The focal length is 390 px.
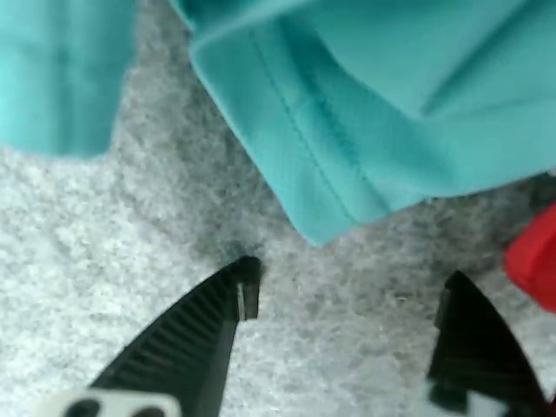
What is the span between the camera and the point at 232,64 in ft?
0.276

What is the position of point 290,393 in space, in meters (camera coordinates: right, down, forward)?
(0.006, 0.073, 0.157)

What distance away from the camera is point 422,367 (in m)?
0.146

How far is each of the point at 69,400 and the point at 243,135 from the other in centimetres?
6.4

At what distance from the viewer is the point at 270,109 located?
9.0 cm

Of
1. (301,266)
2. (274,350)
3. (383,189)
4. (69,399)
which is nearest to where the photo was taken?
(69,399)

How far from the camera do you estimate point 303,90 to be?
8.8 centimetres

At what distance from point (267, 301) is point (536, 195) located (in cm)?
8.1

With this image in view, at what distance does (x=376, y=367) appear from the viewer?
0.147 metres

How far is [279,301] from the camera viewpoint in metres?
0.125

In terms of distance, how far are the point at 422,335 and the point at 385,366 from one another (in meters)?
0.021

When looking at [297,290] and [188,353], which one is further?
[297,290]

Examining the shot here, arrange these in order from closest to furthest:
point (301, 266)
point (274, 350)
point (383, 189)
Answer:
1. point (383, 189)
2. point (301, 266)
3. point (274, 350)

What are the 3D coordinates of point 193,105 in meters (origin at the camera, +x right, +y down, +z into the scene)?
(-0.020, -0.025, 0.097)

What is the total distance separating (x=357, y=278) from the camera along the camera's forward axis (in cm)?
12.0

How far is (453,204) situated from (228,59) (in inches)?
2.65

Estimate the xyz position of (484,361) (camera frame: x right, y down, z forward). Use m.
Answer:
(0.043, 0.032, 0.082)

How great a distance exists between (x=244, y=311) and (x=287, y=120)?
2.14 inches

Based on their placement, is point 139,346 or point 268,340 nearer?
point 139,346

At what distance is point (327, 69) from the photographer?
0.086 meters

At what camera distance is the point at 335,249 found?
0.372 ft

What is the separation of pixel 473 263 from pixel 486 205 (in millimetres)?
21
